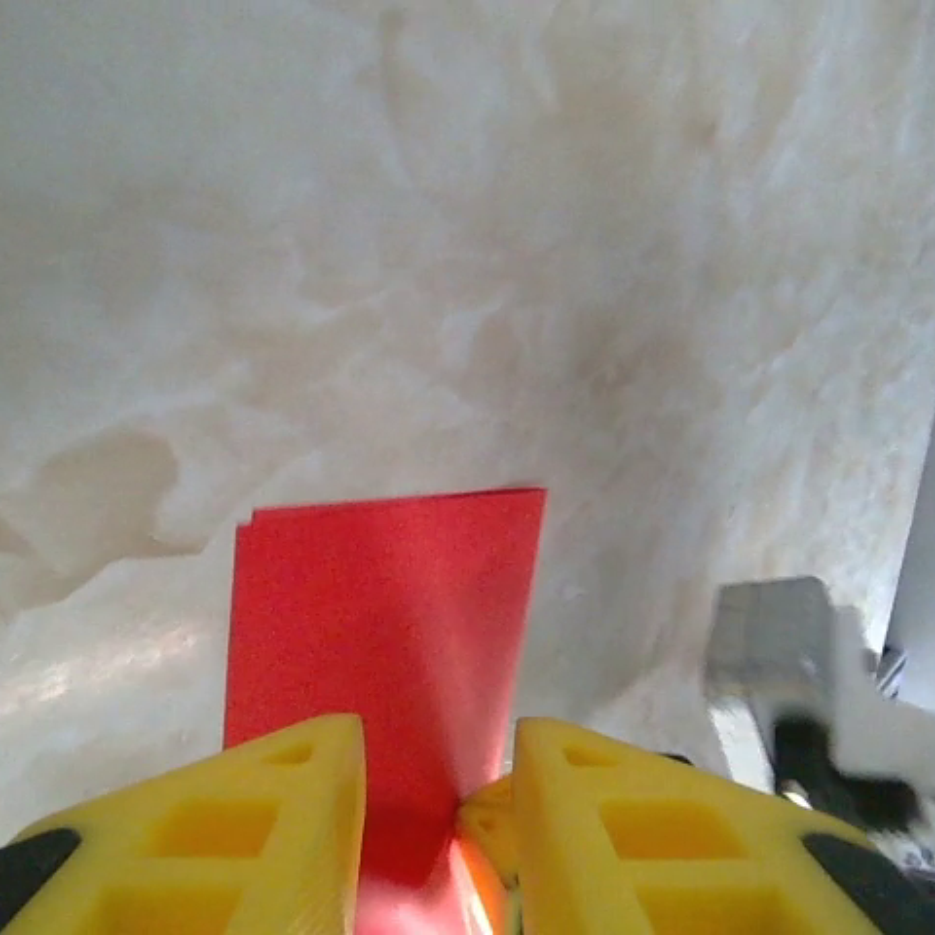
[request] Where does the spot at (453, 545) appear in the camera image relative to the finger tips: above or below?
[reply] above
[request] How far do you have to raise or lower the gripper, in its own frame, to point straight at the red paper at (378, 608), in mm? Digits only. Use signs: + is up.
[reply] -40
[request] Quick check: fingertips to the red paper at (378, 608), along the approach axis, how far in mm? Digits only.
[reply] 86
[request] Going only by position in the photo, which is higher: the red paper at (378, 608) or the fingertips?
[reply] the red paper at (378, 608)
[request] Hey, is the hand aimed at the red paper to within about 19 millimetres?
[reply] no
